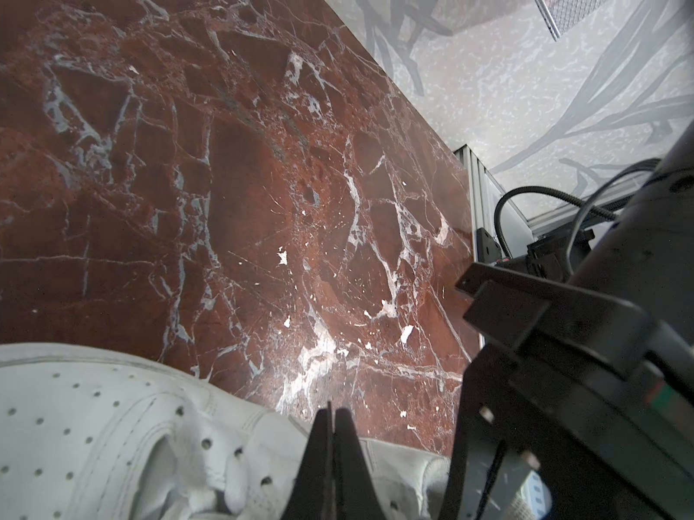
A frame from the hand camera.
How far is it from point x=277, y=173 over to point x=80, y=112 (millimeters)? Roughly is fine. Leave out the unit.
137
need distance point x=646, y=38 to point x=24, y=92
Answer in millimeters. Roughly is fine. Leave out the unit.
768
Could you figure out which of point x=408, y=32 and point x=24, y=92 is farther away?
point x=408, y=32
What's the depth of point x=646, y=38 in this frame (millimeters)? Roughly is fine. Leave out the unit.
480
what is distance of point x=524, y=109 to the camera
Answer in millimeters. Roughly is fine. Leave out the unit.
587
